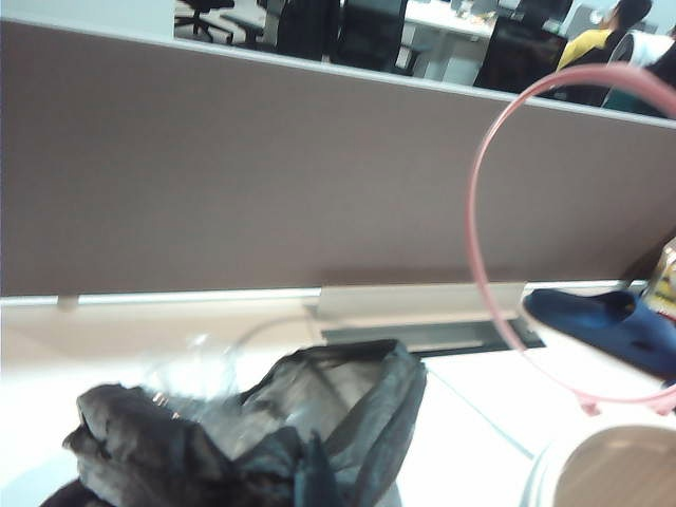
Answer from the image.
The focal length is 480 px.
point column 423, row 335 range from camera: 0.727 m.
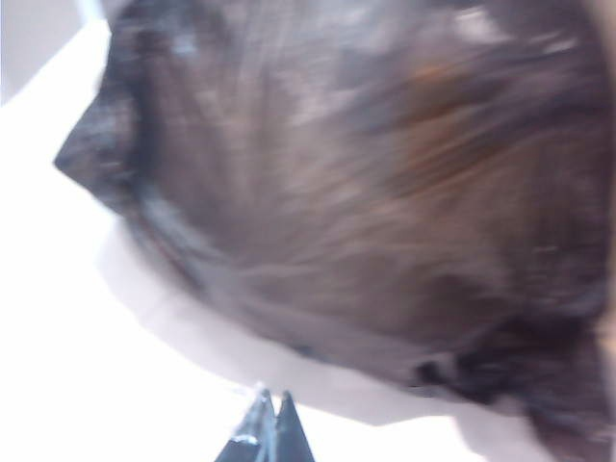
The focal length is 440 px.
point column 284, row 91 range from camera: 0.175 m.
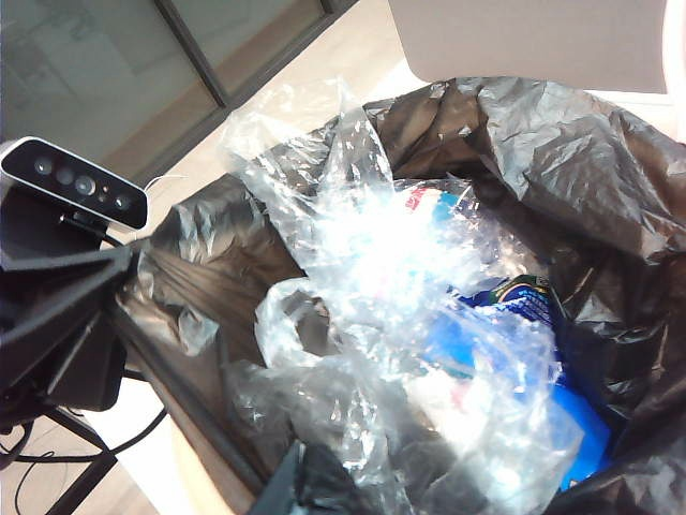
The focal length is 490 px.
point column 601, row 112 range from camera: 0.208 m.
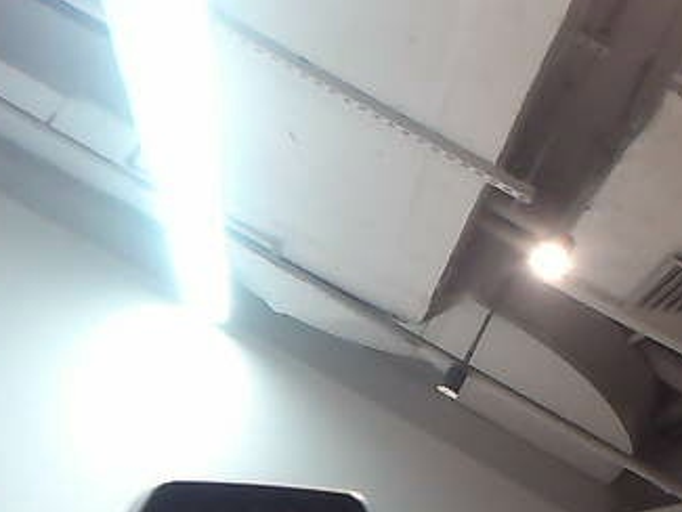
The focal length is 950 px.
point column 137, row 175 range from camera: 4.492 m.
